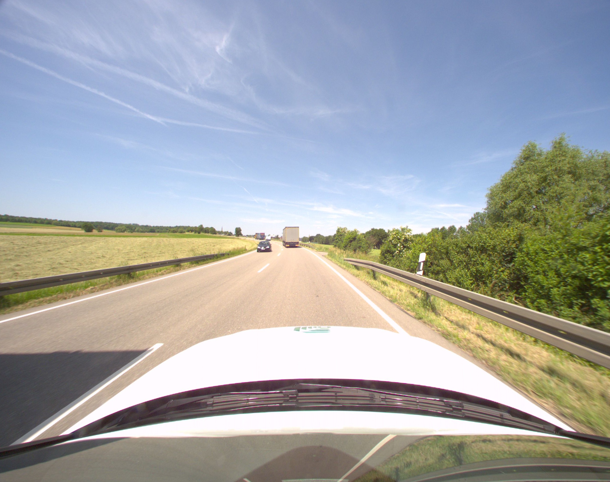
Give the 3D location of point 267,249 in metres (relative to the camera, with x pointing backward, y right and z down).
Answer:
(-31.14, -5.65, 1.31)

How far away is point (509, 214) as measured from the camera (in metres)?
25.9

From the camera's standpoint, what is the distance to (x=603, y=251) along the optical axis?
5.54 metres

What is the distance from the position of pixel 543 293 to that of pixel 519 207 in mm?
25361

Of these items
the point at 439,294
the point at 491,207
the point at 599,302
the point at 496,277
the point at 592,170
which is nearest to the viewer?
the point at 439,294

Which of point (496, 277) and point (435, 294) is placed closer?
point (435, 294)

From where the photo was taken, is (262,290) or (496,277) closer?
(262,290)

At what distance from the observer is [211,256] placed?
1823 cm

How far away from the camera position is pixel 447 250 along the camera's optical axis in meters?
11.8

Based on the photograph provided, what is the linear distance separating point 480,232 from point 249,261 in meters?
14.2

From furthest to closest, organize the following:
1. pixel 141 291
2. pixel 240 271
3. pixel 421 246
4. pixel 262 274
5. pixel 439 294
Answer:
pixel 421 246 → pixel 240 271 → pixel 262 274 → pixel 141 291 → pixel 439 294

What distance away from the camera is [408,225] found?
19598 millimetres

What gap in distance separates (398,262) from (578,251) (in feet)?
36.9

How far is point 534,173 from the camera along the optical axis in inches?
1016

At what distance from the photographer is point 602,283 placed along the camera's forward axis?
5.90m

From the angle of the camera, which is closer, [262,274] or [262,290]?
[262,290]

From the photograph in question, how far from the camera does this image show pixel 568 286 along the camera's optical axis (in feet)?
20.1

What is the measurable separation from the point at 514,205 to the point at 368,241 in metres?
16.1

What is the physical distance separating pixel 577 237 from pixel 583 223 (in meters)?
0.39

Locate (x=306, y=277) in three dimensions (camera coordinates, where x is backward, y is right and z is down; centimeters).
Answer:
(-945, -14, 155)

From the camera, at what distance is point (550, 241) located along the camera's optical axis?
6955 millimetres

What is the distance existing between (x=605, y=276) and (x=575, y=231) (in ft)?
5.66

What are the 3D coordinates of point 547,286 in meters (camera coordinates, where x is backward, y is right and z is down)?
(-6.49, 6.77, 1.30)
